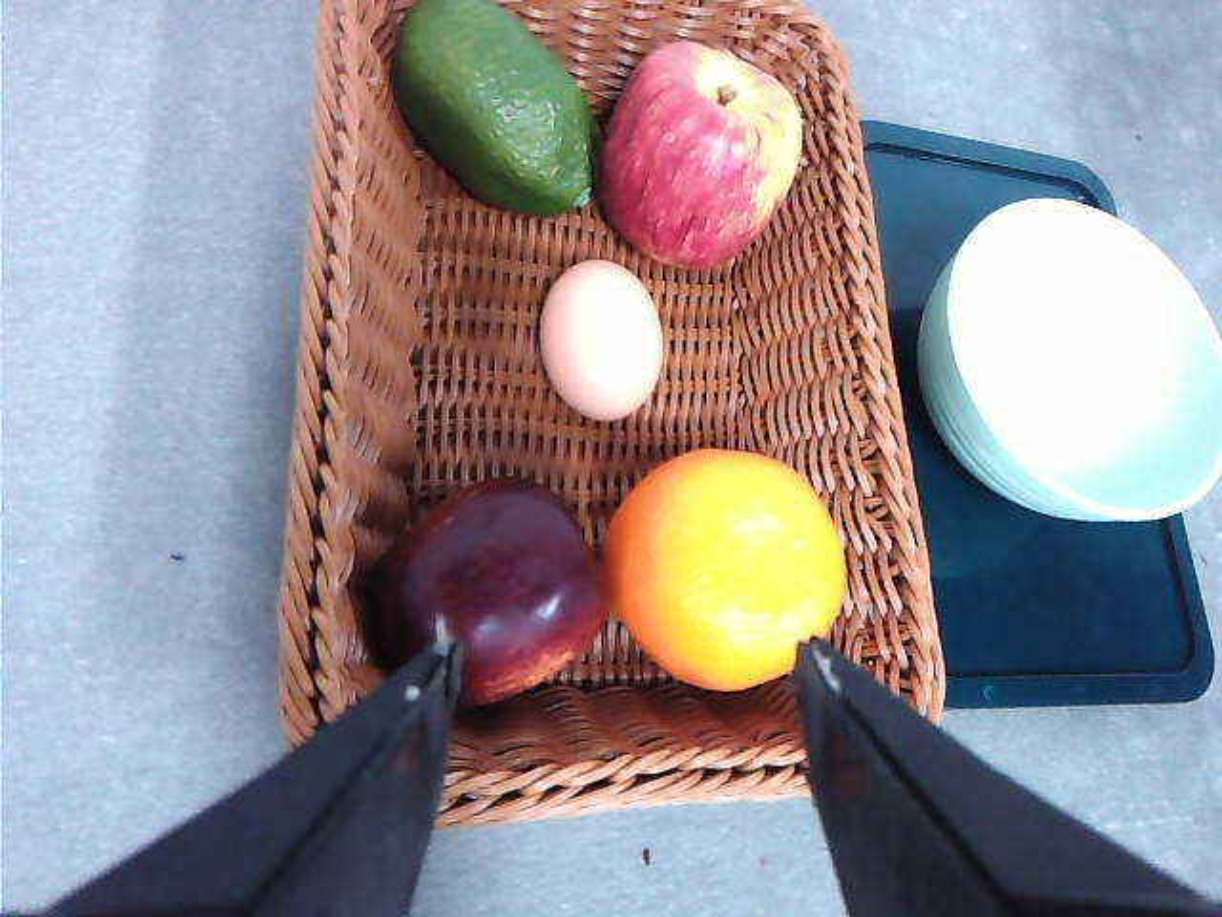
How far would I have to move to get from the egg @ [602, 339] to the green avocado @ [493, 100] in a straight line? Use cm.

8.8 centimeters

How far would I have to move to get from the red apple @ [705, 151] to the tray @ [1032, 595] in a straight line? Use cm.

23.5 centimeters

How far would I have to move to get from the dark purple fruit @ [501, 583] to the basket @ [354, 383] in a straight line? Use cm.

7.3 centimeters

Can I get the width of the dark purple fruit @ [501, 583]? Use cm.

7.0 centimeters

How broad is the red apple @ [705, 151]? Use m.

0.068 meters

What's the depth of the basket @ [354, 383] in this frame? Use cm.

25.1 centimeters

